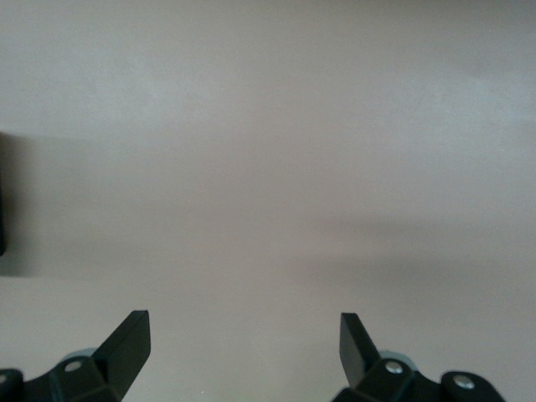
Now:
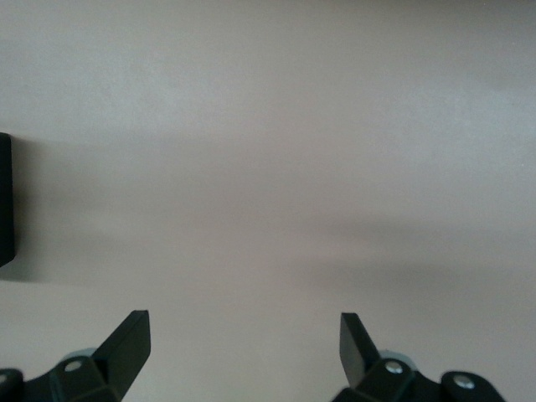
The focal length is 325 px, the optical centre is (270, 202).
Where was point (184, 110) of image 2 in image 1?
[169, 103]
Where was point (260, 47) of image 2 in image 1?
[242, 38]
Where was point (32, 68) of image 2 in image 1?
[15, 62]
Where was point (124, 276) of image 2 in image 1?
[114, 268]
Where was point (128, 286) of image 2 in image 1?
[119, 277]
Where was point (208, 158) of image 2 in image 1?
[194, 149]
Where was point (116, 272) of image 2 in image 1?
[107, 264]
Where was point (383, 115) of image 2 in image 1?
[365, 103]
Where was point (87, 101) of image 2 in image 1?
[72, 95]
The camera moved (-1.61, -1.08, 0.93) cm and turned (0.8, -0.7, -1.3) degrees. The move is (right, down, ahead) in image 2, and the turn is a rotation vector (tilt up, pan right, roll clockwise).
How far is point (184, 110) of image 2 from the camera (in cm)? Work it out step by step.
Same point in image 1: (169, 103)
Lens distortion: small
Corrected for the turn = (169, 103) rotated by (-0.8, 0.7, 1.3) degrees = (176, 106)
Disparity in x = 176 - 184 = -8 px, too small to triangulate
Depth ≈ 52.4 cm
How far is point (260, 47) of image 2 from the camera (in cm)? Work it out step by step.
Same point in image 1: (242, 38)
Lens distortion: small
Corrected for the turn = (242, 38) rotated by (-0.8, 0.7, 1.3) degrees = (250, 43)
Disparity in x = 250 - 260 = -10 px
Pixels from centre = 250 - 270 = -20 px
Depth = (focal length * move right - pixels from centre * move ahead) / disparity = (325 * (-1.61) - (-20) * 0.93) / (-10) = (-523.25 - (-18.6)) / (-10) = -504.65 / (-10) = 50.5 cm
